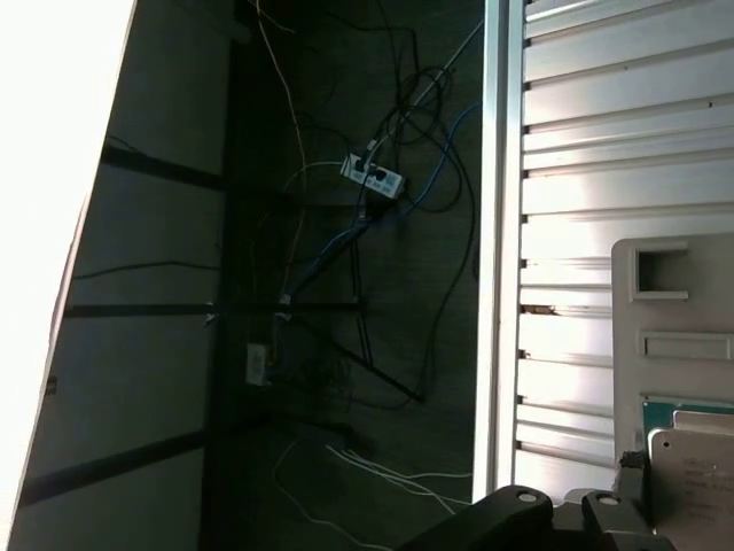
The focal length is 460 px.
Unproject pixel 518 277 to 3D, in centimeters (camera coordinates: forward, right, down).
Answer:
(38.6, 13.0, -0.4)

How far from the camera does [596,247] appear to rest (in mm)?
371

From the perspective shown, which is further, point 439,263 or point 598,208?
point 439,263

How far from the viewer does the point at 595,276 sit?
0.37 meters

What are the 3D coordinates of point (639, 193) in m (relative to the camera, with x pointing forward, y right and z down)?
(0.361, 0.219, -0.071)

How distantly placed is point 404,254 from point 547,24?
929 millimetres

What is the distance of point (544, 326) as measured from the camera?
1.237ft

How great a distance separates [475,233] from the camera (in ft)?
4.09

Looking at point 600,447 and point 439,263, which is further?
point 439,263

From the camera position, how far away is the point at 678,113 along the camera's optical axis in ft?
1.16

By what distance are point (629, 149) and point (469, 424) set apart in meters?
1.02

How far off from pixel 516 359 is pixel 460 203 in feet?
3.06

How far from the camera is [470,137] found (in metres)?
1.25

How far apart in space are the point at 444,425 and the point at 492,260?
3.218 feet

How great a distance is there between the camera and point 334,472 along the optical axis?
141.9 cm

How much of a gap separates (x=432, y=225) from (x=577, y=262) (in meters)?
0.92

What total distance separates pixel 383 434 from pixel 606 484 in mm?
1024

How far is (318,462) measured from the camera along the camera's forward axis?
1.44m

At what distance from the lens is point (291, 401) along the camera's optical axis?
1.46m

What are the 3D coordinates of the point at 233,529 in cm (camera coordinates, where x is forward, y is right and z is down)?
(159.6, -47.1, 87.7)

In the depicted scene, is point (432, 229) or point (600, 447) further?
point (432, 229)
